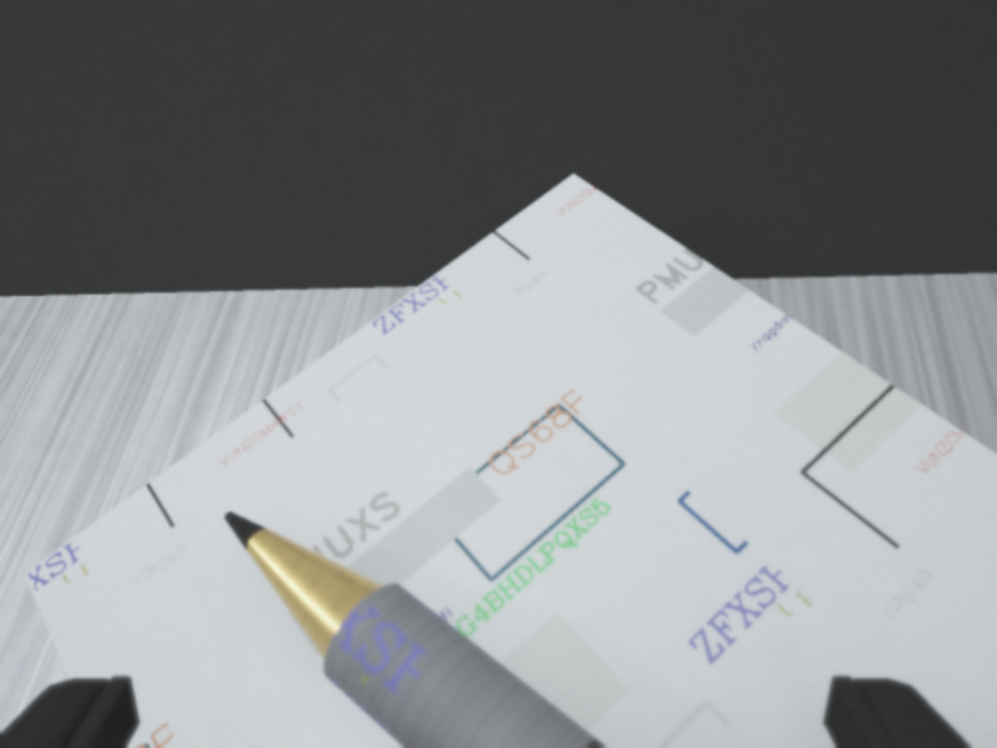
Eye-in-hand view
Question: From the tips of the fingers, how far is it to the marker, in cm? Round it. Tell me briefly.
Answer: 1 cm, roughly.

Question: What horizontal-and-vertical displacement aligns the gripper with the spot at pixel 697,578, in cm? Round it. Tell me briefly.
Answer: Translate 3 cm right and 0 cm up.

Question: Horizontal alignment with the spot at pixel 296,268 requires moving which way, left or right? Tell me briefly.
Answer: Going by the photo, left.

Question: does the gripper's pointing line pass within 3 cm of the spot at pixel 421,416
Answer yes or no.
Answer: Yes.

